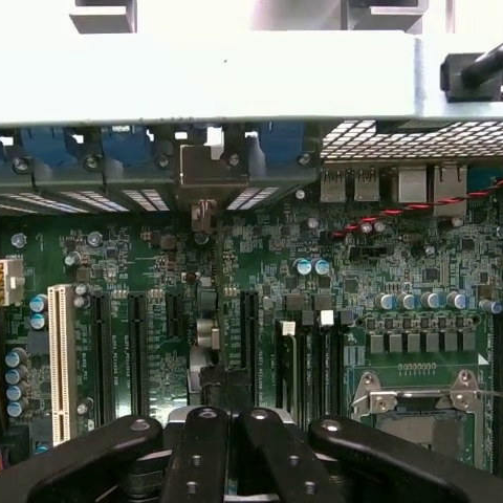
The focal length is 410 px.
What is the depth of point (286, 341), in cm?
21.3
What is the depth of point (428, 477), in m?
0.081
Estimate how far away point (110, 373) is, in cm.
22.8
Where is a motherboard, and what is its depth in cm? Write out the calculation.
Pixel: (367, 324)
Opposite edges: (5, 313), (494, 331)
Span in pixels = √((494 − 5)² + (331 − 313)²) = 489 px
Actual span ≈ 27.5 cm
Distance from the camera = focal length × actual span ÷ span in pixels = 410 × 27.5 ÷ 489 = 23.1 cm
